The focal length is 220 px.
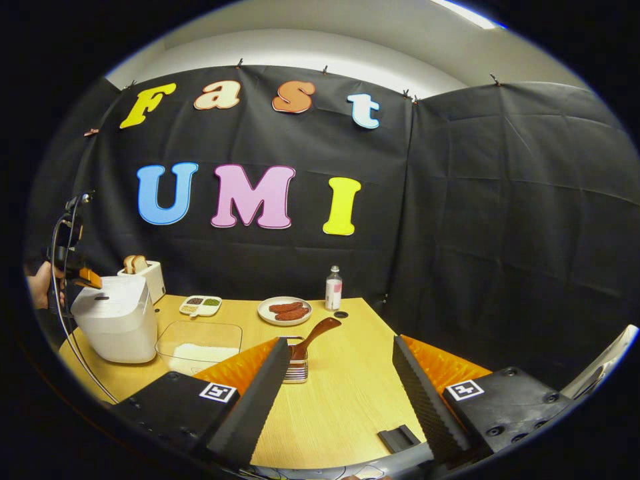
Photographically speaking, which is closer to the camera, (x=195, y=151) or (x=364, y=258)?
(x=195, y=151)

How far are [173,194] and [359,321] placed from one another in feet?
3.153

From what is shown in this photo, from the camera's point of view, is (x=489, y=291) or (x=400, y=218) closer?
(x=489, y=291)

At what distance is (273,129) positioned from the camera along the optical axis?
2.785 ft

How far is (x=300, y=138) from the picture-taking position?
89.2 cm

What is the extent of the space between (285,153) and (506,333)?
1.289m

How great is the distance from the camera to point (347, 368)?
0.429m

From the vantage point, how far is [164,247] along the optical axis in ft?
2.556

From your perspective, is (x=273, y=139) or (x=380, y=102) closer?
(x=273, y=139)

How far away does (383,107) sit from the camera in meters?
0.986

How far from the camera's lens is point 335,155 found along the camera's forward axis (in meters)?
0.952

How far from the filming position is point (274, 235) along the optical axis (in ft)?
3.034

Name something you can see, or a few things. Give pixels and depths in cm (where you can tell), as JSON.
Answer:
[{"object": "toaster", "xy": [143, 274]}, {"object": "chopstick holder", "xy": [295, 365], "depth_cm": 35.5}, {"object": "small black block", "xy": [400, 437]}, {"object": "small bottle", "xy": [333, 287], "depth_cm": 75.6}, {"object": "wooden spoon", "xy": [317, 330]}, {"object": "wooden table", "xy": [345, 393], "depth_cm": 33.5}]

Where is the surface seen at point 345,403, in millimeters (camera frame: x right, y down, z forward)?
(38, 368, 302)

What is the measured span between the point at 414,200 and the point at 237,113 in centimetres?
102.1

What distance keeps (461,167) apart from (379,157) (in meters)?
0.429

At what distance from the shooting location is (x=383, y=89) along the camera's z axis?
38.05 inches

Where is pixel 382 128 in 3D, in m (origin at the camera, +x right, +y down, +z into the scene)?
(0.329, -0.712, 1.003)
